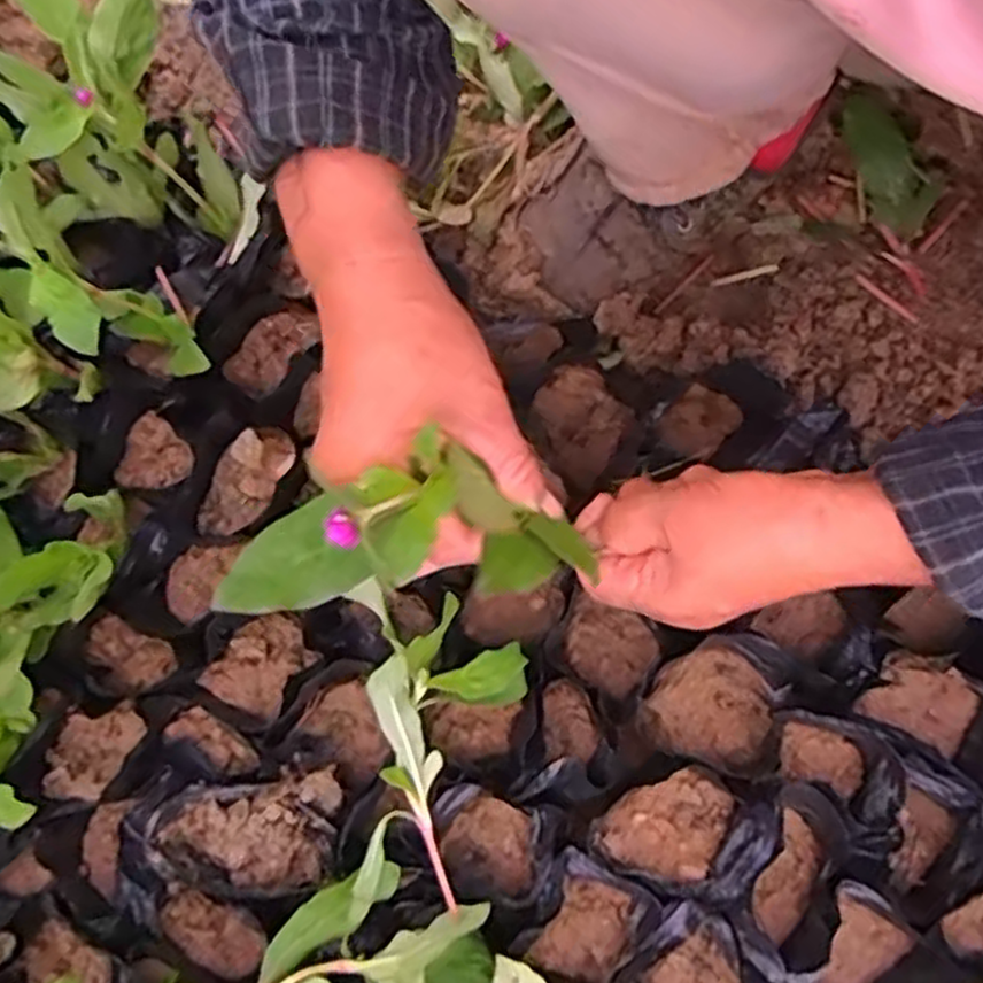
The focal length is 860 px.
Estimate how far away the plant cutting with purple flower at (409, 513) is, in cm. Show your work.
Opposite edges: (215, 594), (595, 560)
Real size ≈ 13.3 cm
Apparent size = √((595 - 215)² + (594 - 560)²) = 382 px
Depth = focal length × real size / apparent size = 860 × 13.3 / 382 = 29.9 cm
